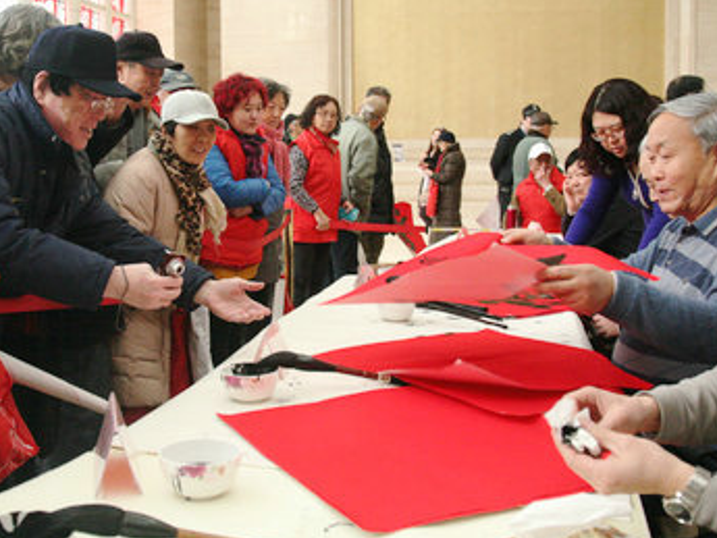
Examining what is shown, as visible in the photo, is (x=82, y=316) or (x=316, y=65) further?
(x=316, y=65)

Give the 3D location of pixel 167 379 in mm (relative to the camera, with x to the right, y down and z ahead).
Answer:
(-636, 366, 2691)

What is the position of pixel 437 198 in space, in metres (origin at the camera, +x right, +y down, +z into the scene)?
(0.78, -0.71, 8.30)

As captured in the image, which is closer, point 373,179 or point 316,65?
point 373,179

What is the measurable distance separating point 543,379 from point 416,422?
38cm

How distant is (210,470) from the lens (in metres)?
1.23

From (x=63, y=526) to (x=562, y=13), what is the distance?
36.9 feet

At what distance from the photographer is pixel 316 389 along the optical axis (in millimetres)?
1809

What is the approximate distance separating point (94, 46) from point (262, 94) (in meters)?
1.90

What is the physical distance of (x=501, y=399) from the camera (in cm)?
172

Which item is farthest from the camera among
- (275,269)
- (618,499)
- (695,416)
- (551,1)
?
(551,1)

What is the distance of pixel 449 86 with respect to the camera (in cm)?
1139

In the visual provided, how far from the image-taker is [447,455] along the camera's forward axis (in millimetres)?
1438

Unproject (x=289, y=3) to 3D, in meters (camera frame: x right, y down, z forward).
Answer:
(-0.95, -3.68, 11.13)

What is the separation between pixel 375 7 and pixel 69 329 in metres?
9.79

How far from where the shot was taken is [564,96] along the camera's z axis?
1127 cm

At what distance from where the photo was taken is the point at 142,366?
260cm

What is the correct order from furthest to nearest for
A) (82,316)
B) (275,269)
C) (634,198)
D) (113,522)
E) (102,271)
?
(275,269) > (634,198) > (82,316) > (102,271) > (113,522)

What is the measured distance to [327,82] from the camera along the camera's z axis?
1113 centimetres

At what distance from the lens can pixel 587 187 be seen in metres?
3.68

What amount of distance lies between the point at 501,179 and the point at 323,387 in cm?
635

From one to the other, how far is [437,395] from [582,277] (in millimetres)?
443

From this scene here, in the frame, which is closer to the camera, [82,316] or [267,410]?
[267,410]
